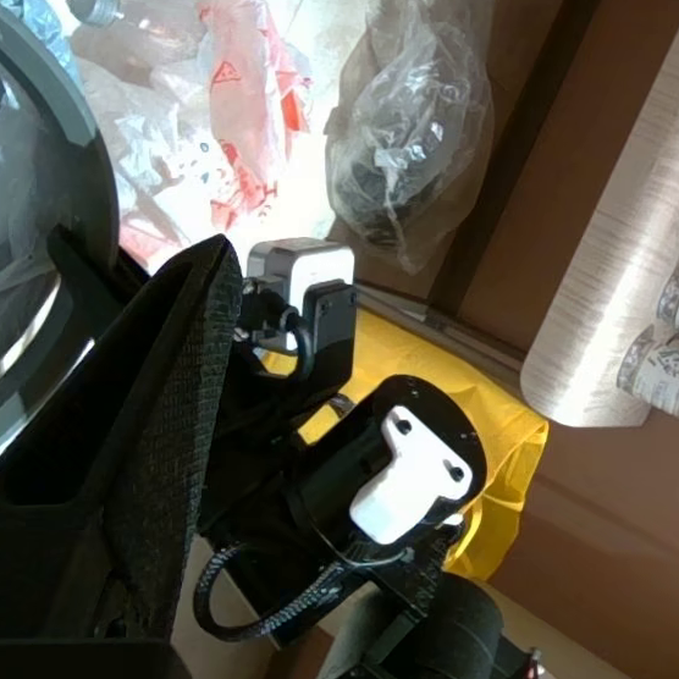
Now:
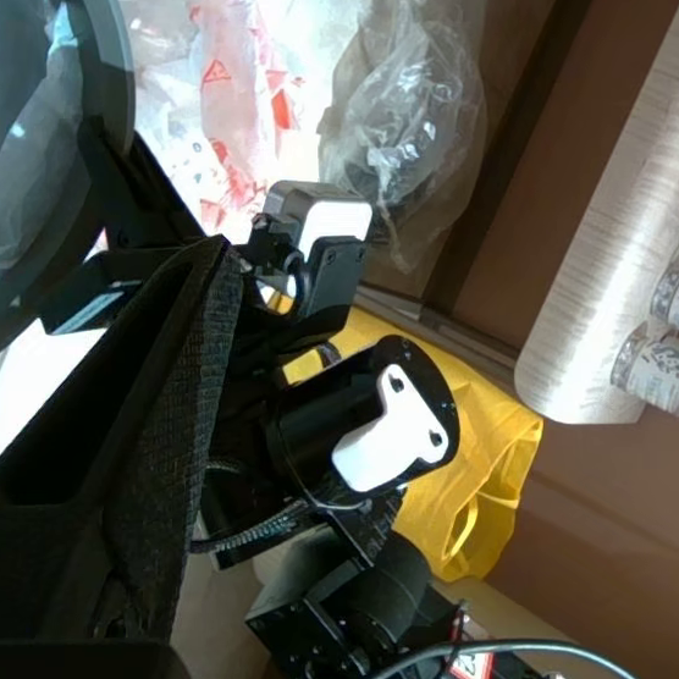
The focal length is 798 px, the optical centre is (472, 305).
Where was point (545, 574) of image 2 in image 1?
[548, 576]
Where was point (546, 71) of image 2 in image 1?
[553, 72]
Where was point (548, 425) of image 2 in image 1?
[554, 428]
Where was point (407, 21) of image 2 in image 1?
[415, 22]
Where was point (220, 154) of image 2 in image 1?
[230, 155]
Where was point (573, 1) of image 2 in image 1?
[580, 3]
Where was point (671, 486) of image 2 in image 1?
[675, 489]
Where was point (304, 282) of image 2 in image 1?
moved
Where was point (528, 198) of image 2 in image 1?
[533, 199]
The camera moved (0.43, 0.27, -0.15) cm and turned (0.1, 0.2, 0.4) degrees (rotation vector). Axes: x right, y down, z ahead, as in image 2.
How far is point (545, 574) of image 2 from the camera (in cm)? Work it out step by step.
Match in image 1: (548, 576)
Lens distortion: small
Without the rotation = (548, 576) rotated by (-0.1, -0.2, -0.4) degrees = (547, 577)
Shift in y = 577 − 574 = 3 px, too small to triangulate
Depth ≈ 111.3 cm
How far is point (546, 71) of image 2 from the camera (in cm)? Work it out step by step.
Match in image 1: (553, 72)
Lens distortion: small
Without the rotation = (553, 72) rotated by (-0.1, -0.2, -0.4) degrees = (549, 73)
Shift in x = 549 − 546 = 3 px, too small to triangulate
Depth ≈ 123.1 cm
